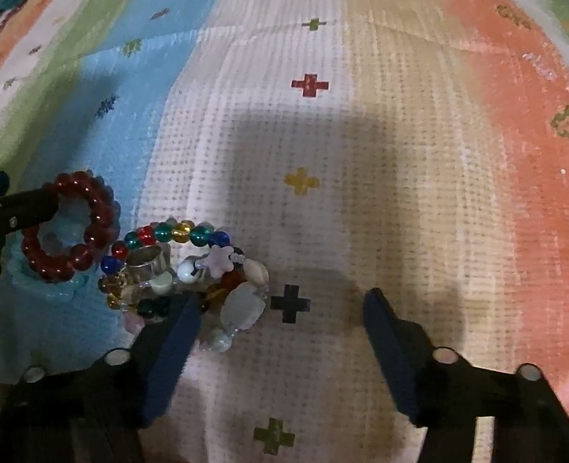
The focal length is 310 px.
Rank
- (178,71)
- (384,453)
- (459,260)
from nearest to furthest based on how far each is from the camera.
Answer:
(384,453) < (459,260) < (178,71)

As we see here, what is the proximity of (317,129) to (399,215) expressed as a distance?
0.059 metres

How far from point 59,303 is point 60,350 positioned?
2.7 cm

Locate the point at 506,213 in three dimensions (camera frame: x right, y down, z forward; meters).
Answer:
(0.114, -0.008, 0.130)

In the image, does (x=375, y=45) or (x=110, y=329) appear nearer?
(x=110, y=329)

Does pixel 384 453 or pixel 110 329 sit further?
pixel 110 329

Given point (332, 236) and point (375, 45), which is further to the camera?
point (375, 45)

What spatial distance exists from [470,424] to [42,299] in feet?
0.666

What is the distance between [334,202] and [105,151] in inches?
5.51

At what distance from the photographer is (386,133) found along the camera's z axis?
0.146m

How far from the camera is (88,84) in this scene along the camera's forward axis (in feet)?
0.623

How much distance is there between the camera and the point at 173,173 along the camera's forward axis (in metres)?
0.151

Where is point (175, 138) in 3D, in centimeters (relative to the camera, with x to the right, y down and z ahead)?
(-6.0, -5.1, 15.8)

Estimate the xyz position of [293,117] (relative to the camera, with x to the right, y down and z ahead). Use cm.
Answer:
(0.4, -5.8, 15.2)

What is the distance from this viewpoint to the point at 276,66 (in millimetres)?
165

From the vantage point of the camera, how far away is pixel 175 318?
9.1 centimetres

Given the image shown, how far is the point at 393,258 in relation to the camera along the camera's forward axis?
128mm

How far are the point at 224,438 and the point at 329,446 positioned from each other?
0.044 m

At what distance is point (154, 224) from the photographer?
143mm

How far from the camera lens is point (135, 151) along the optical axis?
16.0 centimetres

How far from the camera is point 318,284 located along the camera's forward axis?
0.418 feet

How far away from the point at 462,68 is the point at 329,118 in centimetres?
10.4

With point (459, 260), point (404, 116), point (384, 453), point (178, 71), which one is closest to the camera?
point (384, 453)
